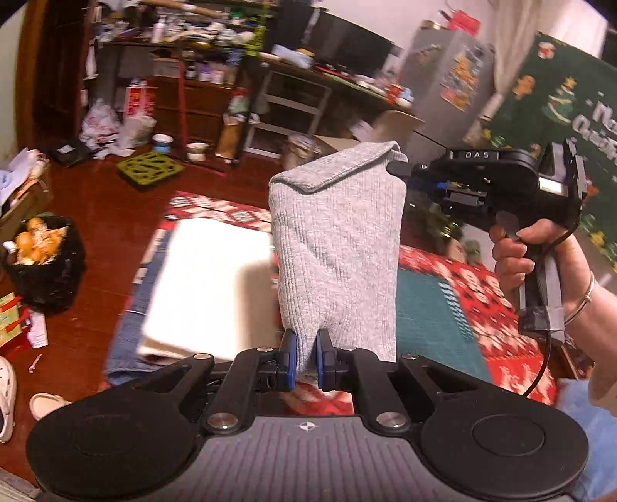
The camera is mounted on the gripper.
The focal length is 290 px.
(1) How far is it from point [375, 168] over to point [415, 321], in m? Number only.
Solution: 0.344
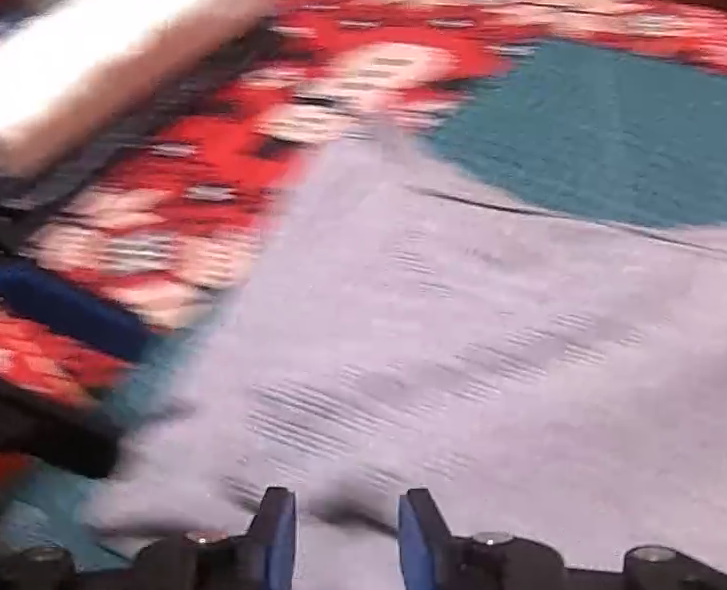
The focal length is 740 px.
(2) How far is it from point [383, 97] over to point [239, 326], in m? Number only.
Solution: 0.194
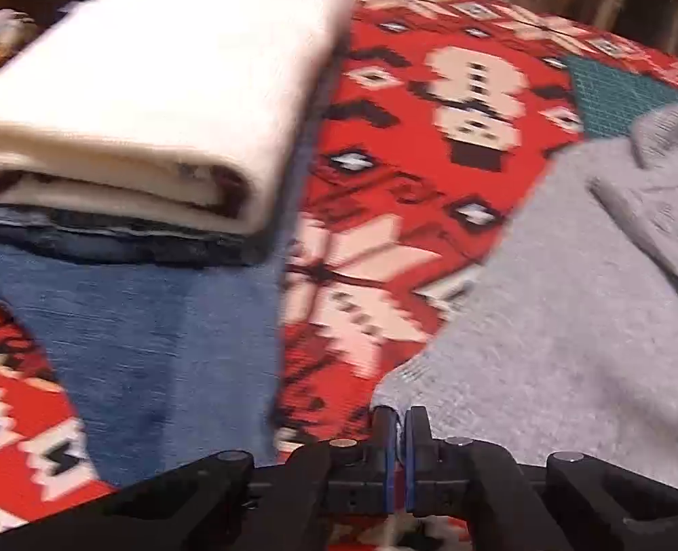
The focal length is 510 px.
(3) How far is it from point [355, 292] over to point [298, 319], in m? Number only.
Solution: 0.026
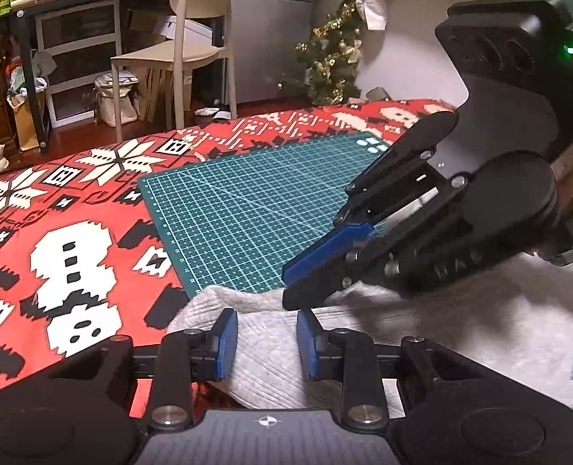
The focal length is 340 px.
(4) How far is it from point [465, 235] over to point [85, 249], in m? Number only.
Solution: 0.242
